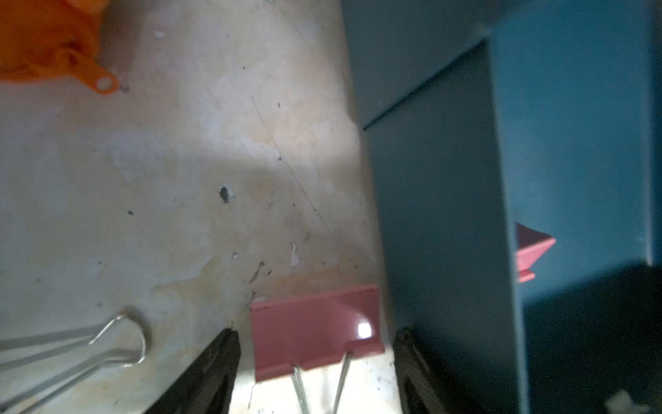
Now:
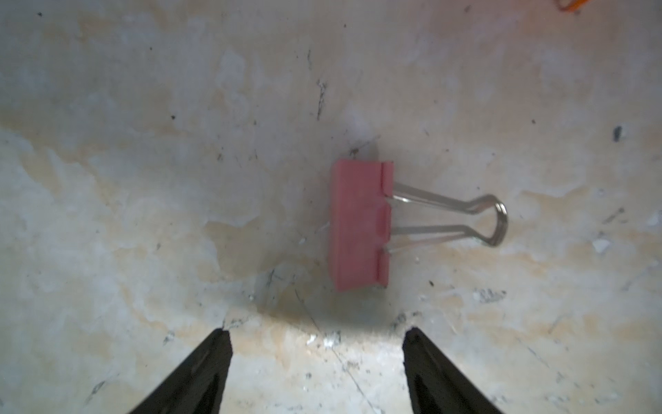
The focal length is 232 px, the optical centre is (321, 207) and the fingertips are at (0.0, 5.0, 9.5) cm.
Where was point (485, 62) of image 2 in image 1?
[40, 167]
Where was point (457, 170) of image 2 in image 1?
[61, 297]
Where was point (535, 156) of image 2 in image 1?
[150, 246]
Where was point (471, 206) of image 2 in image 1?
[103, 328]
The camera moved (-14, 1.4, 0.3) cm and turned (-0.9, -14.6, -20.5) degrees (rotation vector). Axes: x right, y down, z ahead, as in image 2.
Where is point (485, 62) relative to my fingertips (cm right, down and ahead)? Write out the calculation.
Same point in image 1: (40, 167)
Lens distortion: small
Without the rotation = (40, 167) rotated by (0.9, 14.6, 20.5) degrees = (175, 104)
Parallax in x = 175 − 485 = -310 px
Pixels from centre = 175 − 321 = -146 px
Depth = (focal length × move right − pixels from centre × move ahead) / parallax = (232 × (-14) − (-146) × 0.3) / (-310) = (-3248 − (-43.8)) / (-310) = -3204.2 / (-310) = 10.3 cm
Right of the camera ≈ 7.3 cm
Down from the camera ≈ -6.0 cm
From the fingertips = (right, down, depth) − fingertips = (7.3, -6.0, 10.3) − (0.0, 5.0, 9.5) = (7.3, -11.0, 0.8) cm
Is that point where the fingertips would close? no
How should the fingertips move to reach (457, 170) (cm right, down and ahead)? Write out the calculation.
Same point in image 1: (61, 297)
Lens distortion: small
Without the rotation = (61, 297) rotated by (0.9, 14.6, 20.5) degrees = (156, 207)
Parallax in x = 156 − 457 = -301 px
Pixels from centre = 156 − 321 = -165 px
Depth = (focal length × move right − pixels from centre × move ahead) / parallax = (232 × (-14) − (-165) × 0.3) / (-301) = (-3248 − (-49.5)) / (-301) = -3198.5 / (-301) = 10.6 cm
Right of the camera = (x − centre x) × depth / focal length = (457 − 321) × 10.6 / 232 = 6.2 cm
Down from the camera = (y − centre y) × depth / focal length = (170 − 207) × 10.6 / 232 = -1.7 cm
From the fingertips = (right, down, depth) − fingertips = (6.2, -1.7, 10.6) − (0.0, 5.0, 9.5) = (6.2, -6.7, 1.1) cm
Is that point where the fingertips would close? no
